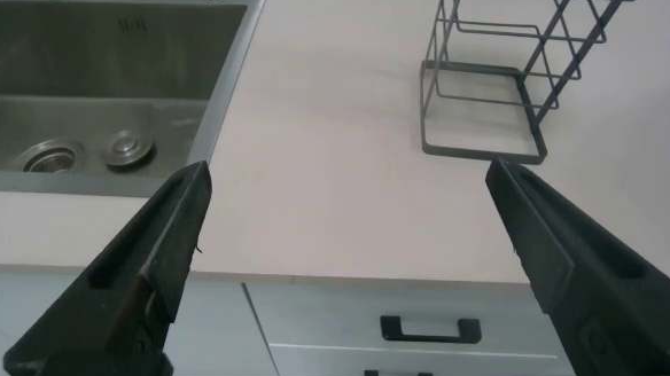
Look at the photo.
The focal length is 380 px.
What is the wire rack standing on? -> The wire rack is standing on the pale countertop.
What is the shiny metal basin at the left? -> It is a stainless steel sink.
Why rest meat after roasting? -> Resting lets the juices settle back into the meat, so less runs out when it is cut.
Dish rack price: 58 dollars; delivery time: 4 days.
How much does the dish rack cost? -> 58 dollars
Does the gap between the lens and the dark handle at pixel (430, 338) exceed 300 millimeters? Format: JSON -> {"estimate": true}
How long would a straight line from the point at (597, 150) to the point at (407, 38) be? Report lengths in mm. Format: JSON -> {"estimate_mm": 258}
How far back is the point at (17, 100) relative to the point at (288, 120), as seen by the camera? Report lengths in mm. Format: JSON -> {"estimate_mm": 262}
what depth is the point at (628, 234) at
Report lengths in mm. Format: JSON -> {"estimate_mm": 317}
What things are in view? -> A metal sink with drain fittings, a pale countertop, a dark wire rack, white drawers with black handles, and two black gripper fingers are in view.
